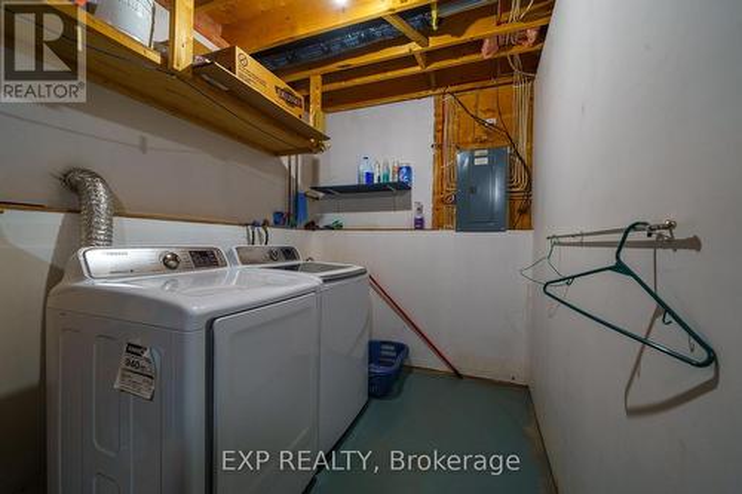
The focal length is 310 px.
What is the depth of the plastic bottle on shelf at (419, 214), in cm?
280.1
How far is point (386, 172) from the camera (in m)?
2.881
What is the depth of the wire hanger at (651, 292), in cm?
53.9
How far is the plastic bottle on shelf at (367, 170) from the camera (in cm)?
292.6
